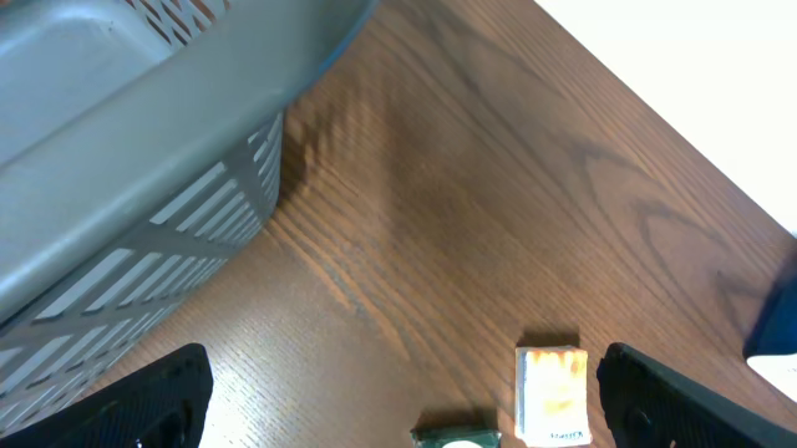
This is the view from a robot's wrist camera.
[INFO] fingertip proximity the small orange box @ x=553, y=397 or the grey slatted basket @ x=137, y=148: The grey slatted basket
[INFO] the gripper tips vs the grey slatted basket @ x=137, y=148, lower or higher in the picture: Lower
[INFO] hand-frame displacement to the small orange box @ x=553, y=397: Right 12.0 cm, down 18.9 cm, forward 15.4 cm
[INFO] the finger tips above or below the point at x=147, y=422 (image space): Above
